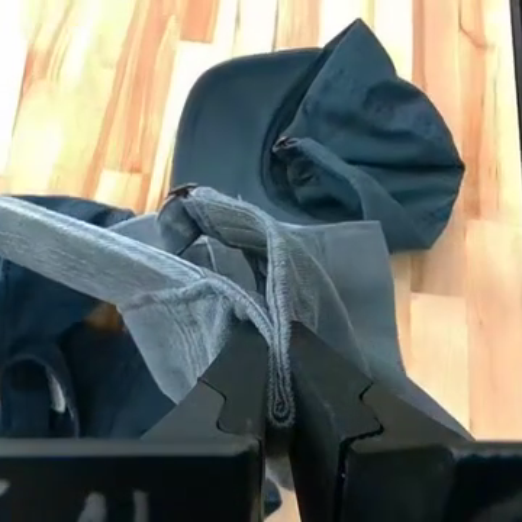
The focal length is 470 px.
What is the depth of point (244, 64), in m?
0.391
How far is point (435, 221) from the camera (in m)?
0.374
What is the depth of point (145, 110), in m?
0.427
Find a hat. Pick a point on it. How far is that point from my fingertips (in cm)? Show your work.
Where the fingertips would meet: at (278, 347), depth ≈ 11.0 cm
Hat: at (313, 137), depth ≈ 38.7 cm
Ahead = object depth − fingertip depth = 38.7 − 11.0 = 27.7 cm
Right of the fingertips ≈ 5.5 cm
Down from the fingertips ≈ -12.4 cm
Straight-line distance = √(ahead² + right² + down²) = √(27.7² + 5.5² + (-12.4)²) = 30.8 cm
